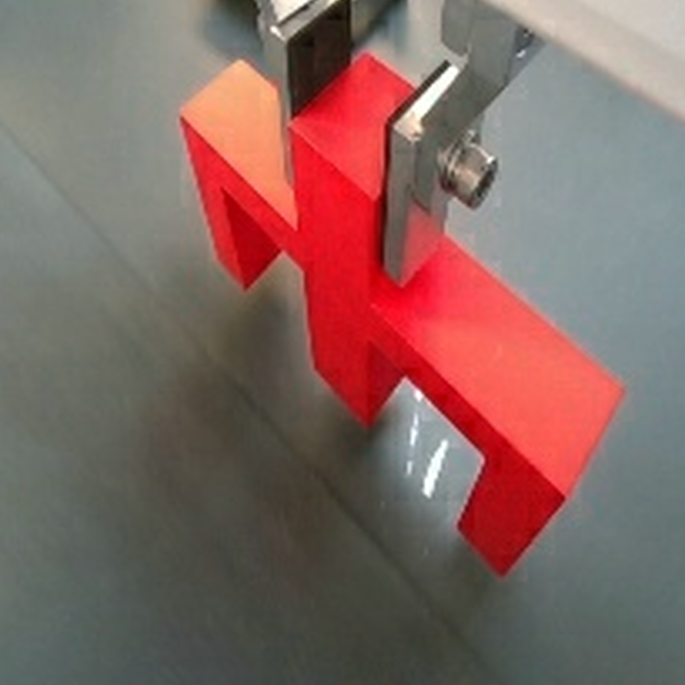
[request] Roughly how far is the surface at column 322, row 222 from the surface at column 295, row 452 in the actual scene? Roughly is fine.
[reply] 10 centimetres
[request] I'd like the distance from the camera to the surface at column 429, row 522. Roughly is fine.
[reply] 22 centimetres
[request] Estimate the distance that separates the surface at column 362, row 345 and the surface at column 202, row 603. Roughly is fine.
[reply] 9 centimetres
